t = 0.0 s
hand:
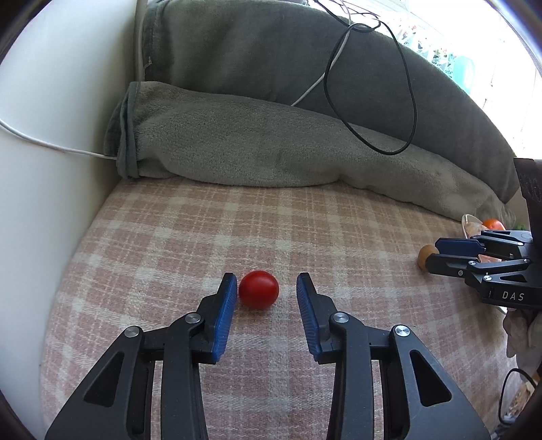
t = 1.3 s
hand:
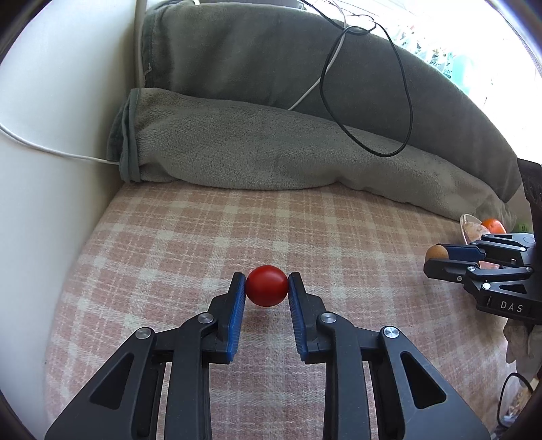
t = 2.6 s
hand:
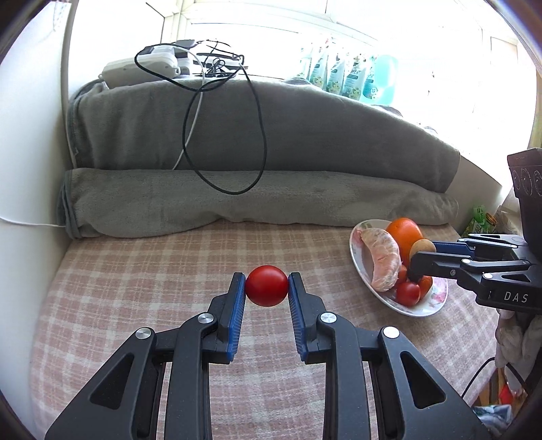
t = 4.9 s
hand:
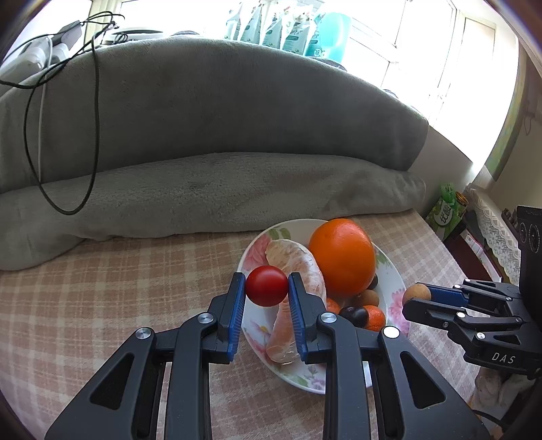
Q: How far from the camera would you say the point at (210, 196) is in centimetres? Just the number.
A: 19.7
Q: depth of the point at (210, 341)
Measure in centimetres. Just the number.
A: 7.1
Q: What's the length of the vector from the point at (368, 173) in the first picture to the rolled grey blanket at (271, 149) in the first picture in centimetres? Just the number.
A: 11.2
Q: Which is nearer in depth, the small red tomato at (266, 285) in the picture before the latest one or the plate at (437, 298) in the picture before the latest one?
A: small red tomato
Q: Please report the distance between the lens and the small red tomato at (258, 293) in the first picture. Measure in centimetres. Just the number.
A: 12.0
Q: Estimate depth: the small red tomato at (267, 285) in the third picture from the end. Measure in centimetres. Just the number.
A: 11.1
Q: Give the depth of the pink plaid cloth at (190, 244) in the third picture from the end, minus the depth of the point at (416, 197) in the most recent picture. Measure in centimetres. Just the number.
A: -18.2
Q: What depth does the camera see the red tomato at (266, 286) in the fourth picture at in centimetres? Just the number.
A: 11.1
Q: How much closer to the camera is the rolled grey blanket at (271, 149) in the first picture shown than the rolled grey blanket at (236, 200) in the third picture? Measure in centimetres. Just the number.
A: 7.4
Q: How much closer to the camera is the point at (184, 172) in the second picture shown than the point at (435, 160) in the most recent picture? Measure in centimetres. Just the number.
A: 22.0
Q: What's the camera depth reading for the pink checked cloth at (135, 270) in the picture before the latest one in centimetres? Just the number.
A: 21.4
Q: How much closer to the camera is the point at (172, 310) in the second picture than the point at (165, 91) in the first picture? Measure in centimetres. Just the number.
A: 4.0
